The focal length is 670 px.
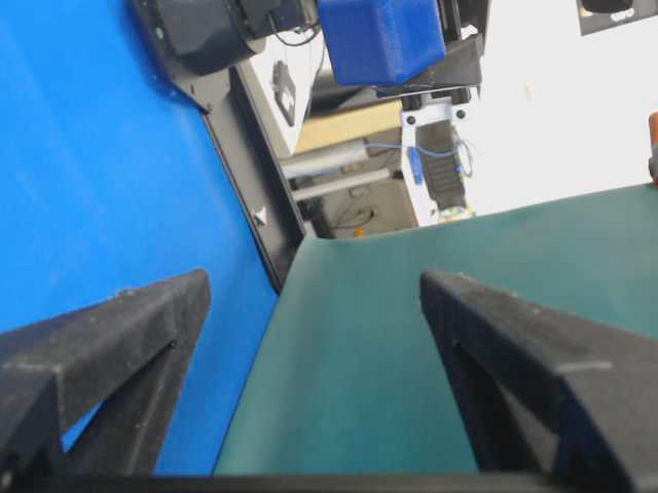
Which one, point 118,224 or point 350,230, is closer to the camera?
point 118,224

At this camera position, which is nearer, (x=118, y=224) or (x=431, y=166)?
(x=118, y=224)

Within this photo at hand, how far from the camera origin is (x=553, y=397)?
0.09 m

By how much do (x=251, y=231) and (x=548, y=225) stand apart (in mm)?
385

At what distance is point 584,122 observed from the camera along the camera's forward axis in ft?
10.37

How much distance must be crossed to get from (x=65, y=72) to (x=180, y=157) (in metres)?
0.18

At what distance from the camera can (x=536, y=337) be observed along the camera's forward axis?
10.1cm

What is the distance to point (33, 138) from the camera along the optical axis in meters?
0.49

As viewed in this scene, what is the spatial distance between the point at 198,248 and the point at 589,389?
0.65 meters

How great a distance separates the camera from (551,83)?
123.50 inches

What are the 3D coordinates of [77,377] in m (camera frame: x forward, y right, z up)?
(0.090, -0.033, -0.016)

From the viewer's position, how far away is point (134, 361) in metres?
0.11

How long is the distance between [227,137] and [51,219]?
0.38 metres

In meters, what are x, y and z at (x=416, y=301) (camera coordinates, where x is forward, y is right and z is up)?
(0.826, 0.114, -0.057)

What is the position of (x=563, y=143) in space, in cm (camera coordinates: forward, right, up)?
(319.7, 114.7, 53.7)

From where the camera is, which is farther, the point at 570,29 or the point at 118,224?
the point at 570,29

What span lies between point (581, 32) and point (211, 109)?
9.066ft

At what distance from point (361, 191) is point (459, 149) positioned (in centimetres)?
78.6

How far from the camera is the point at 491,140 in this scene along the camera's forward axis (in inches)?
127.37

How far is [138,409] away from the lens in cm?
12.4

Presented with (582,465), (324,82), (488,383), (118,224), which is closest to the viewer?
(582,465)

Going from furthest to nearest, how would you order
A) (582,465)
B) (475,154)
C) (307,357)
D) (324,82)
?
1. (475,154)
2. (324,82)
3. (307,357)
4. (582,465)

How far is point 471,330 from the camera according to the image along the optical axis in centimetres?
12.3
